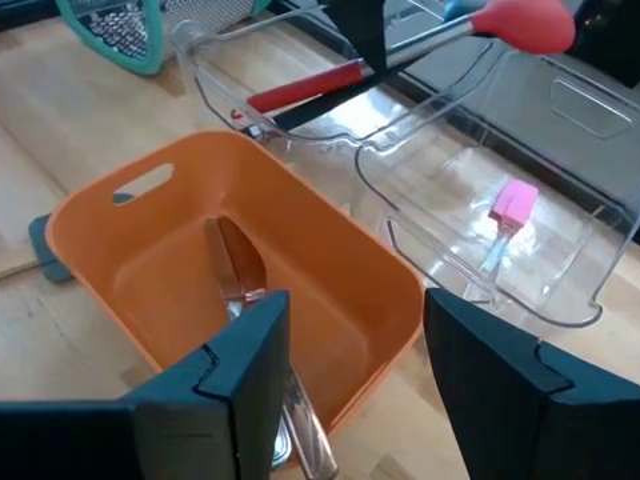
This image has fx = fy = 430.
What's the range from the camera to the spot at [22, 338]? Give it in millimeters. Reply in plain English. In this image, the depth of the spot at [22, 338] is roughly 285 mm.
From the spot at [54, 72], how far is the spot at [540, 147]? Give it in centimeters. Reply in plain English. A string stretched from the spot at [54, 72] to the spot at [540, 147] would measure 50.6 cm.
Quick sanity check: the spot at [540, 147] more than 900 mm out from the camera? no
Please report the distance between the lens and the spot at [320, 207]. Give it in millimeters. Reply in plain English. The spot at [320, 207] is at a depth of 286 mm.
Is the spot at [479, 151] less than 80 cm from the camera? yes
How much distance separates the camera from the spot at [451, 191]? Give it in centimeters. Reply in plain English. The z-distance from the camera to the spot at [451, 191] is 42.0 cm.
